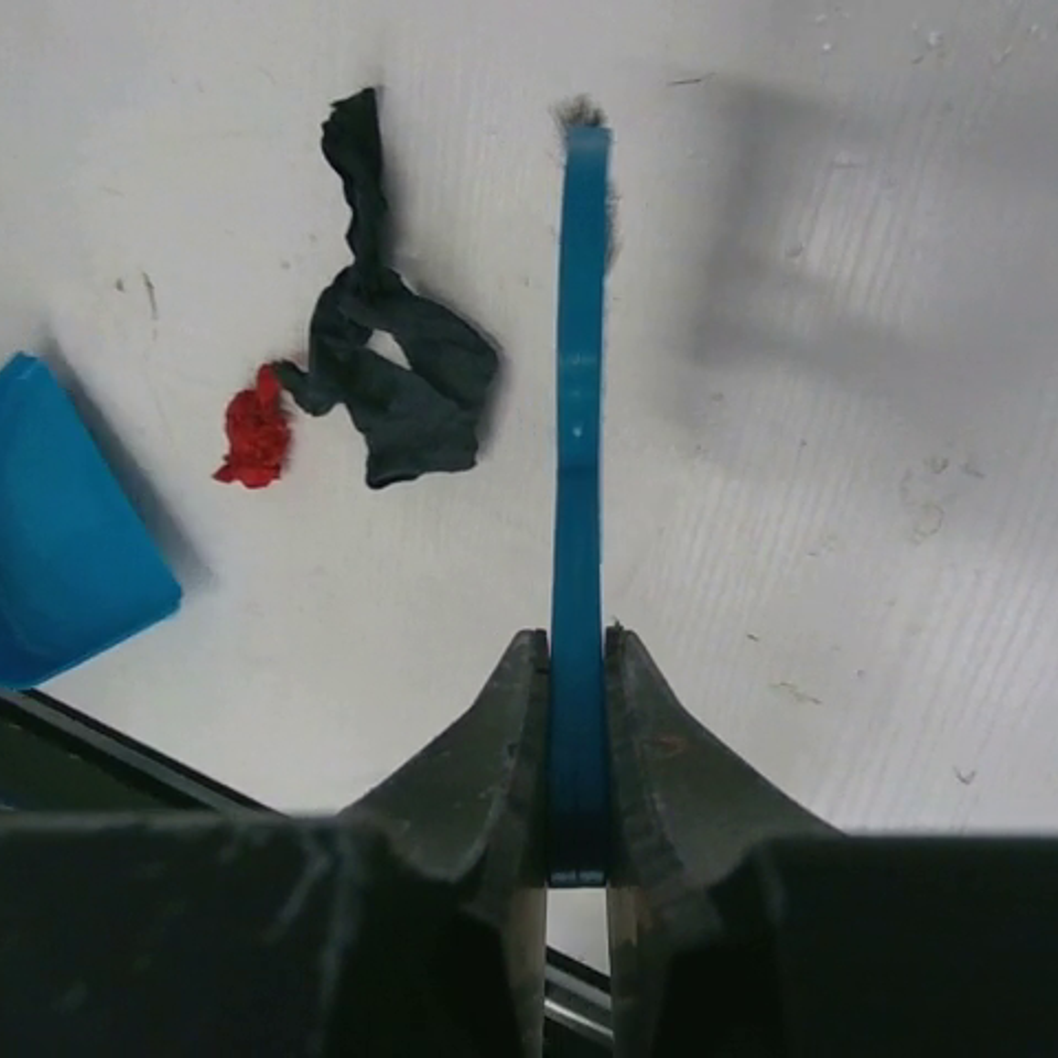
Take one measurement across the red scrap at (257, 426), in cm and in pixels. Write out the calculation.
Physical size ≈ 4.7 cm
Endpoints: (247, 485), (268, 366)
Size in the image = sqrt((268 - 247)^2 + (485 - 366)^2) = 121 px
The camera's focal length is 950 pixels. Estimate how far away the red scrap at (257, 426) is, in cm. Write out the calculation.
Distance = focal length * physical size / size in the image = 950 * 4.7 / 121 = 36.9 cm
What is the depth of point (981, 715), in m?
0.302
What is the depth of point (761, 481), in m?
0.305
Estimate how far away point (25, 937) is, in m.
0.031
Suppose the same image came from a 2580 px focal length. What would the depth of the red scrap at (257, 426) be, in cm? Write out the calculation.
Distance = focal length * physical size / size in the image = 2580 * 4.7 / 121 = 100.2 cm
